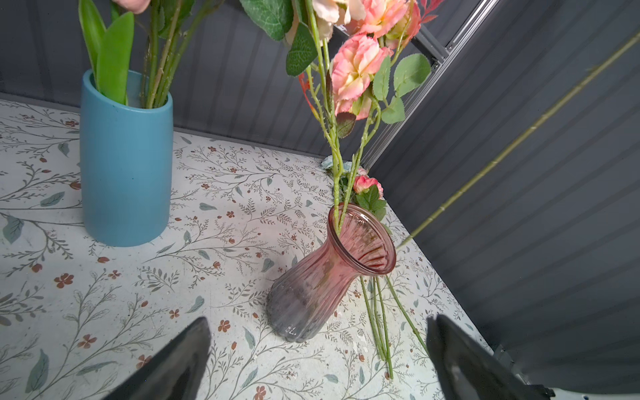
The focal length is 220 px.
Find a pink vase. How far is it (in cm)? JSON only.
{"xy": [307, 292], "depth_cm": 30.1}
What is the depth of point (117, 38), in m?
0.177
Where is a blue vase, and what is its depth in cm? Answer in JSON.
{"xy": [125, 135], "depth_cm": 22.5}
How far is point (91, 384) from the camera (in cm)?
23.4
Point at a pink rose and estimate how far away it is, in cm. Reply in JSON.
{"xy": [358, 59], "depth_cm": 20.6}
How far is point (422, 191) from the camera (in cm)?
82.4
